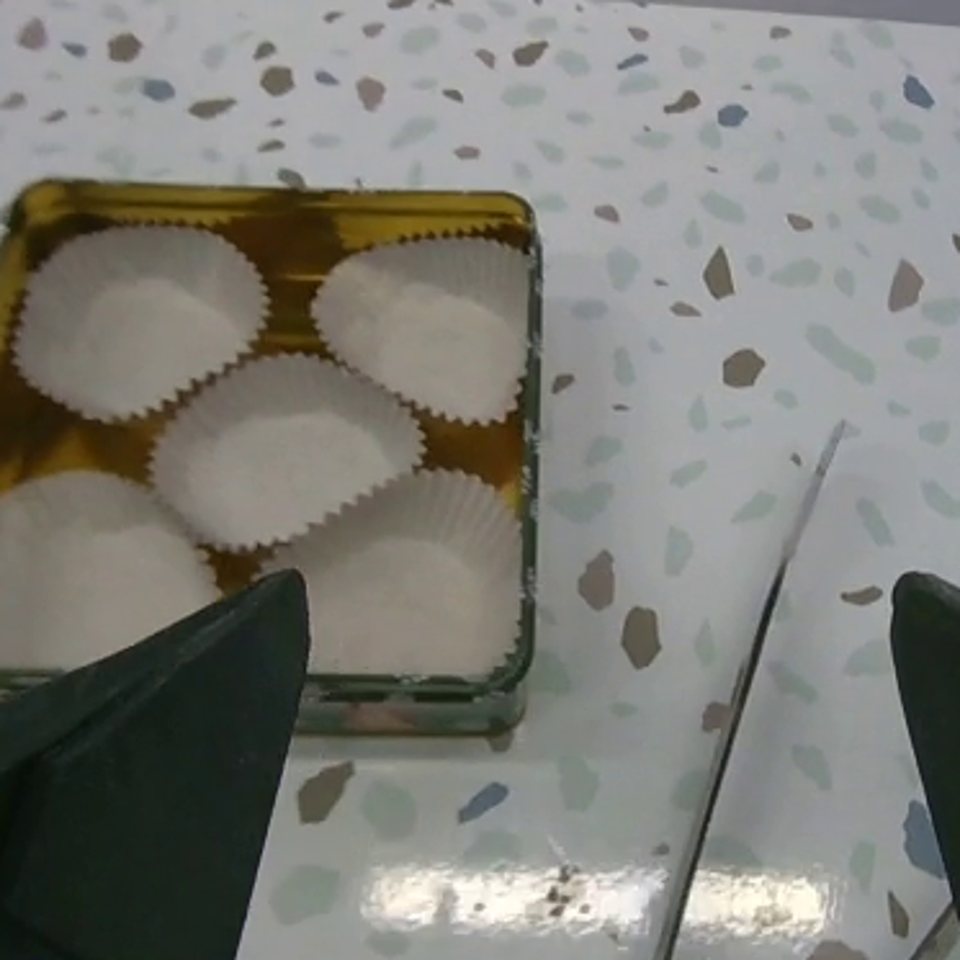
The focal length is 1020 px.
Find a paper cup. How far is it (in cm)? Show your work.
Location: (292, 436)
Endpoints: (172, 506), (377, 389)
Size in the image = sqrt((377 - 172)**2 + (506 - 389)**2) = 236 px
Physical size ~ 7.1 cm
Distance = focal length * physical size / size in the image = 1020 * 7.1 / 236 = 30.7 cm
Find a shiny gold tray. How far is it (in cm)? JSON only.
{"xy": [1, 433], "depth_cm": 30.6}
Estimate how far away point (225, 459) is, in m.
0.312
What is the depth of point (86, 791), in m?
0.086
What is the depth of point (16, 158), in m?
0.403
